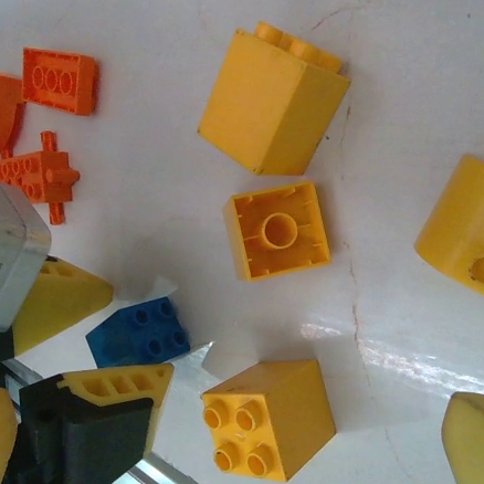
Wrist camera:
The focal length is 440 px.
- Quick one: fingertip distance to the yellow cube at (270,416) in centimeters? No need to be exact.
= 6
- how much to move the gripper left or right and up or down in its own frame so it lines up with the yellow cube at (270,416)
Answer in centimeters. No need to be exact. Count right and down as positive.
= 1, 4
